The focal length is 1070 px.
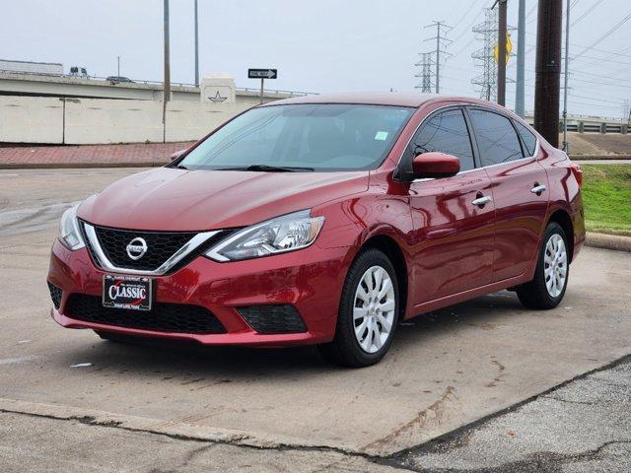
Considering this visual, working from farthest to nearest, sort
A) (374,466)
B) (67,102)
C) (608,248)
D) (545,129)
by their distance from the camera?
(67,102)
(545,129)
(608,248)
(374,466)

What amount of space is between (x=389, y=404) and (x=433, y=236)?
1.63 m

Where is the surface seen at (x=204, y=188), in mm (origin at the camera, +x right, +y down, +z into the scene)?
(-625, -270, 6023)

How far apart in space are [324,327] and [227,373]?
626 millimetres

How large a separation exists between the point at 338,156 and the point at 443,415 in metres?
2.11

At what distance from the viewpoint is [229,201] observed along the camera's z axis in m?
5.76

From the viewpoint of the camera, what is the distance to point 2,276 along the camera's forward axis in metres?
9.55

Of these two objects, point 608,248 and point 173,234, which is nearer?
point 173,234

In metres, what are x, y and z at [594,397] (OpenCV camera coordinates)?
(1.41, 0.82, 5.40)

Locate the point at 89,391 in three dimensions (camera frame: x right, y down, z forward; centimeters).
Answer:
(-116, 79, 546)

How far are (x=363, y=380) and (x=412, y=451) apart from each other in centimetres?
136

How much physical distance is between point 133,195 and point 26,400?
4.58ft

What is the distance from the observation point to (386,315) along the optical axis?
6184mm

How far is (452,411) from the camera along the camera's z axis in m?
5.09

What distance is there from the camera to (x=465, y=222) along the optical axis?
6.95 metres

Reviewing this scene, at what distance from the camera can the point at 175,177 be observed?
6418mm

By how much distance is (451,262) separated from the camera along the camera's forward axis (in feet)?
22.3

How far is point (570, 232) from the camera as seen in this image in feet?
28.0

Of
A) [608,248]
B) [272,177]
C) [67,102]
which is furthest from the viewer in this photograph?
[67,102]

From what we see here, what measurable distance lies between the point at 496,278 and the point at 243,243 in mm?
2526

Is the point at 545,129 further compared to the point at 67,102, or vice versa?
the point at 67,102

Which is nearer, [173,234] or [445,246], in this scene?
[173,234]

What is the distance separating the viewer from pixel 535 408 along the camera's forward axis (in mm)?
5148
